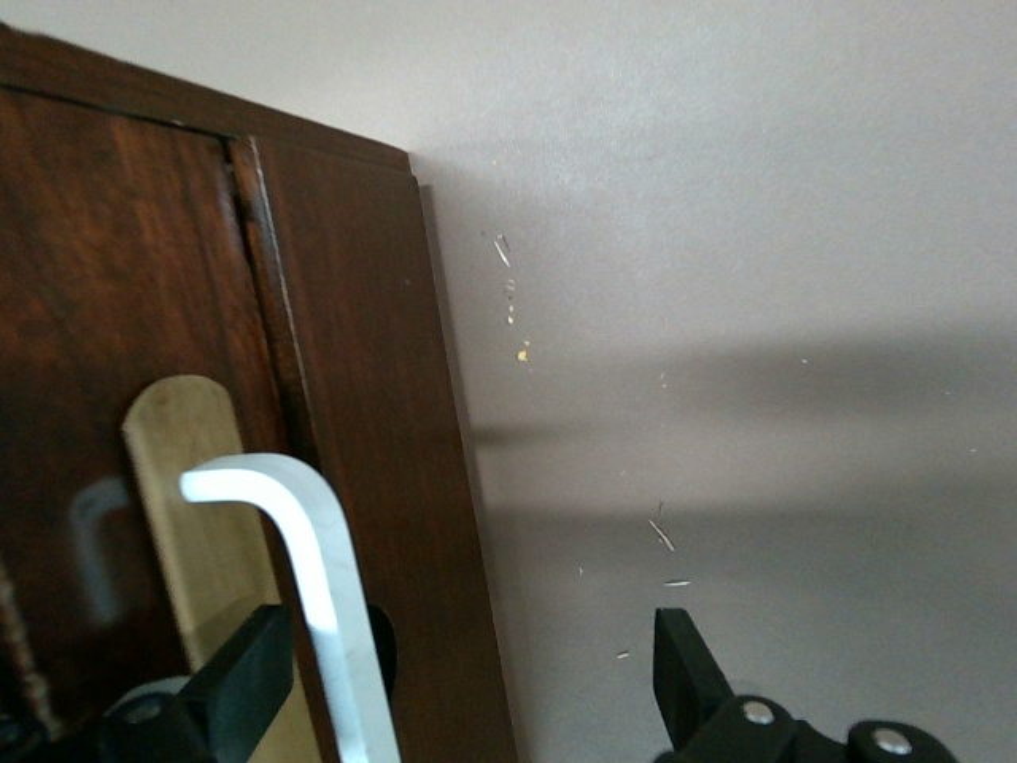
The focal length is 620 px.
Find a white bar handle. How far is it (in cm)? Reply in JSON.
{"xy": [326, 587], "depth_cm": 13.4}
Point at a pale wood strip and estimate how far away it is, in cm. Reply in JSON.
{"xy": [189, 423], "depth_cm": 14.3}
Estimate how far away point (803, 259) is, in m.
0.236
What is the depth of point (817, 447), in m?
0.249
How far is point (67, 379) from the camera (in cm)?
12.2
